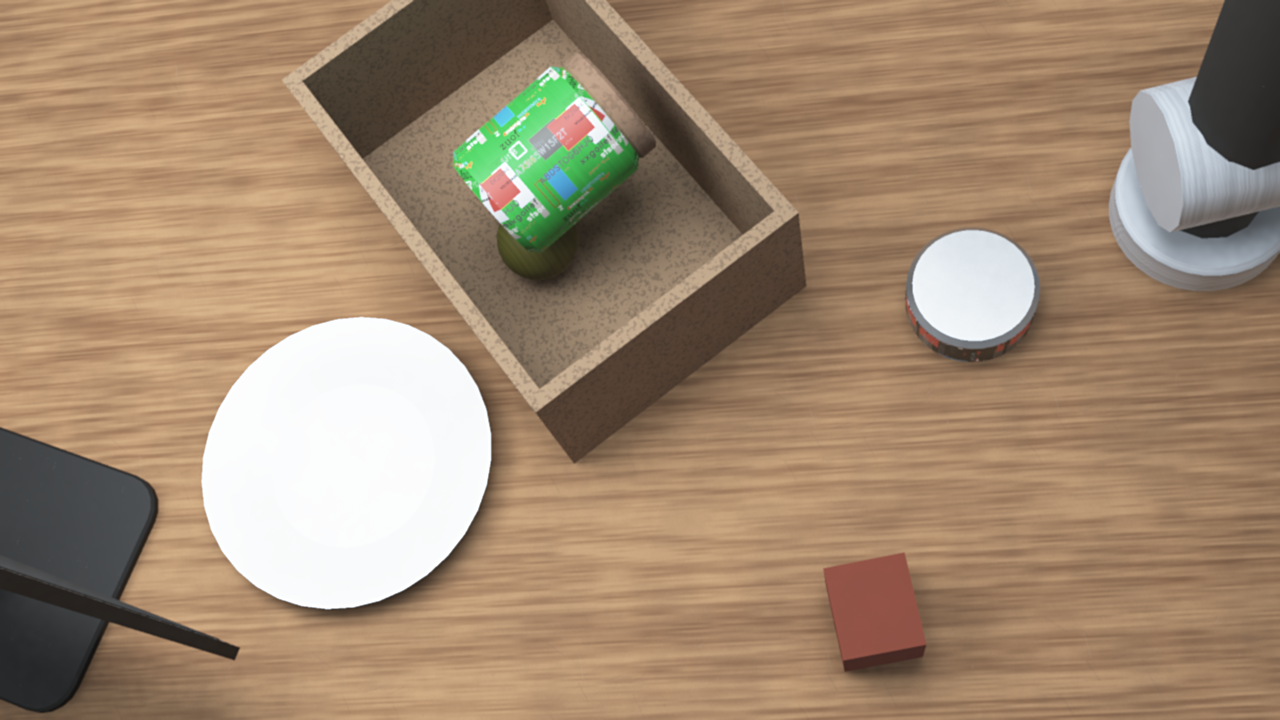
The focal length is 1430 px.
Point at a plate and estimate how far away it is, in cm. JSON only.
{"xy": [346, 463], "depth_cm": 98.2}
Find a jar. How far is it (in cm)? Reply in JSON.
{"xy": [554, 152], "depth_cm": 87.6}
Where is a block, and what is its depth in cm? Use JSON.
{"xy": [875, 612], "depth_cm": 84.5}
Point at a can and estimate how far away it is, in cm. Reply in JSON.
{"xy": [971, 294], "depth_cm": 92.2}
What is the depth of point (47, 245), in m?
1.081
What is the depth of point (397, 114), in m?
1.045
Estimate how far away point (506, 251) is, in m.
0.969
